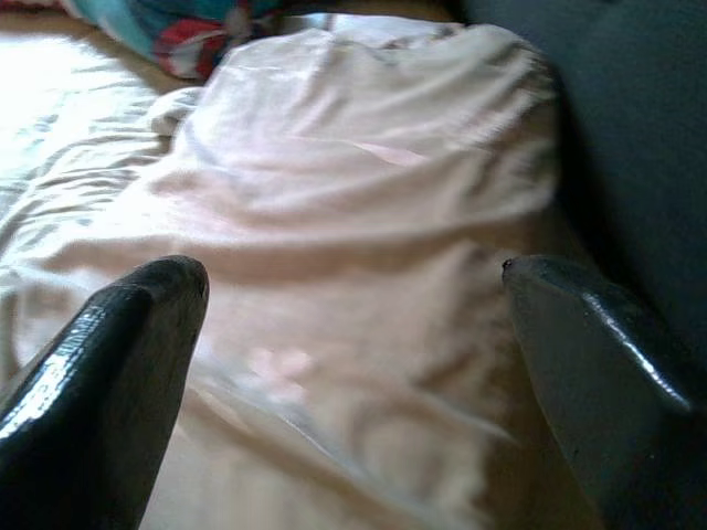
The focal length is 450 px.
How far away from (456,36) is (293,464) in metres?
0.429

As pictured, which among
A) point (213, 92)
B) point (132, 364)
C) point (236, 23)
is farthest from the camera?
point (236, 23)

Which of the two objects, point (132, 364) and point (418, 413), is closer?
point (132, 364)

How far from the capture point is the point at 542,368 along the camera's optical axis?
8.8 centimetres

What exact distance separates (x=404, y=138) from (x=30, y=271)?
27.5 cm

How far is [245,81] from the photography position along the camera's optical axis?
0.463m

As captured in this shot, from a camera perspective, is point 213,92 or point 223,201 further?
point 213,92

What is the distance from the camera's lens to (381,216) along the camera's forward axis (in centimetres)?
28.7

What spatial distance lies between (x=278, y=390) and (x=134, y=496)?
14.5 cm

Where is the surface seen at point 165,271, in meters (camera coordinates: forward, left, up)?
(0.084, 0.036, -0.002)

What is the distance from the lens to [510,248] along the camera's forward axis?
25.5 cm

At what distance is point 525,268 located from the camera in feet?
0.310

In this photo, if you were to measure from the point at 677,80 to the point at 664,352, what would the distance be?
335 millimetres

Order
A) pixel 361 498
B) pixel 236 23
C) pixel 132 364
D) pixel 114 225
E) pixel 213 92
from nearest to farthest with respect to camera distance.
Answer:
pixel 132 364 → pixel 361 498 → pixel 114 225 → pixel 213 92 → pixel 236 23

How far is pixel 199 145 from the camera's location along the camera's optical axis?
15.38 inches

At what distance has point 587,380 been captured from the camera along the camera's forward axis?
7.3 cm

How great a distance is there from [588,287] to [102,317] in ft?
0.255

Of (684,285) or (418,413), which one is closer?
(418,413)

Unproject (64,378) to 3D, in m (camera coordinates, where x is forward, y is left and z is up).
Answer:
(0.057, 0.037, -0.015)

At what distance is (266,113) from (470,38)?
21.7cm

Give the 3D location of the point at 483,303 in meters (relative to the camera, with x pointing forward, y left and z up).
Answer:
(0.231, -0.068, -0.022)

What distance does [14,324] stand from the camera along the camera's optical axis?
0.833ft

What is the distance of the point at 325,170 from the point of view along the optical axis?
1.101 ft
